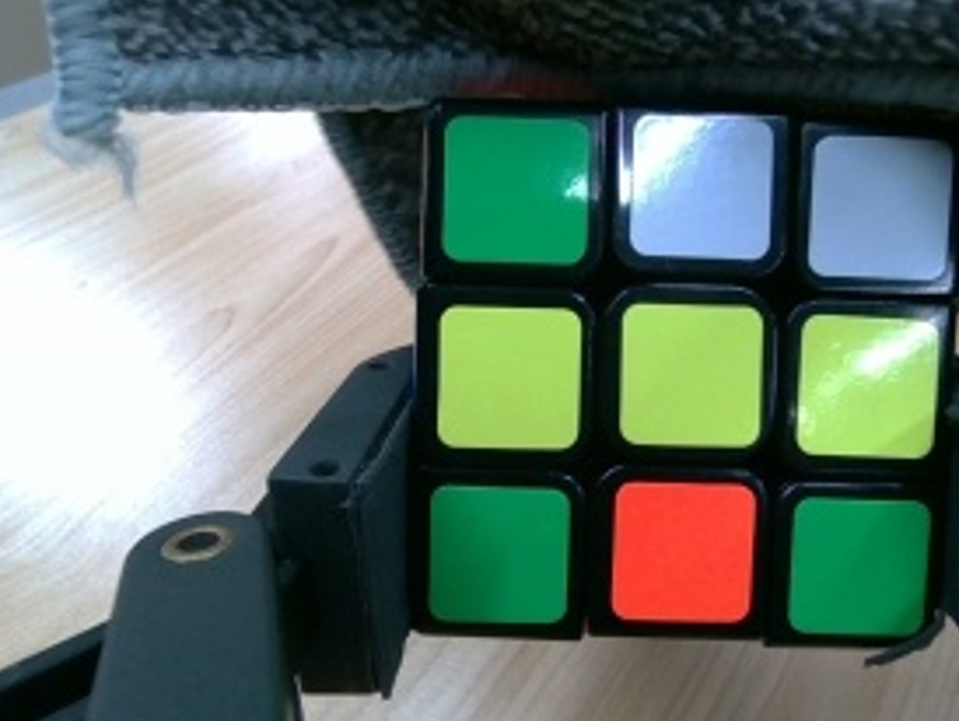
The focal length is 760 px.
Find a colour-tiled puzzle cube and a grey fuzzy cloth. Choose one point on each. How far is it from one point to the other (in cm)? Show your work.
Colour-tiled puzzle cube: at (684, 341), depth ≈ 8.3 cm
Grey fuzzy cloth: at (257, 36), depth ≈ 10.2 cm
Difference across the image ≈ 7.0 cm
Depth difference = 10.2 - 8.3 = 1.9 cm
Straight-line distance = sqrt(difference across the image^2 + depth difference^2) = sqrt(7.0^2 + 1.9^2) = 7.3 cm
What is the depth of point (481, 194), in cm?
8.1
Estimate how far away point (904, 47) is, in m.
0.087
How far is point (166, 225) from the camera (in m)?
0.308
